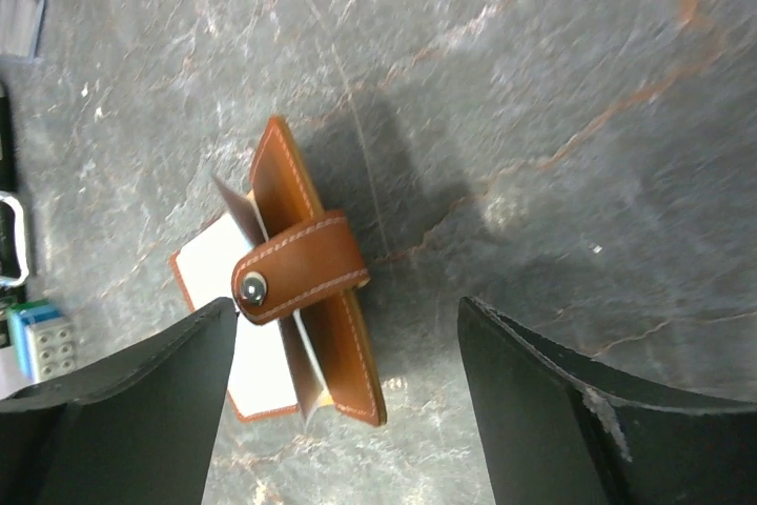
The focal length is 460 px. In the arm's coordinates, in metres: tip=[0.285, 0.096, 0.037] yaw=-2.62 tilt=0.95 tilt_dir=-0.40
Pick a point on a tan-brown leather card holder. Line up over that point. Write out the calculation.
Tan-brown leather card holder: at (308, 265)
Where the gripper would land: (347, 306)
Offset right in the picture ≈ 0.005 m (measured in the arm's xy plane; from this camera angle, the point appears left of the landing spot)
Offset up in the picture ≈ 0.018 m
Picture right, in the arm's axes = (cos(yaw), sin(yaw)) = (cos(-2.62), sin(-2.62)) = (-0.867, -0.498)
Picture up, in the arm's axes = (-sin(yaw), cos(yaw)) = (0.498, -0.867)
Move = offset right · picture right + offset up · picture up = 0.005 · (-0.867, -0.498) + 0.018 · (0.498, -0.867) = (0.005, -0.018) m
Goal = tip + move = (0.285, 0.096) + (0.005, -0.018) = (0.290, 0.078) m
Length of the move = √(0.005² + (-0.018)²) = 0.019 m
Lined up before the move (within 0.02 m)? 0.019 < 0.02, so yes
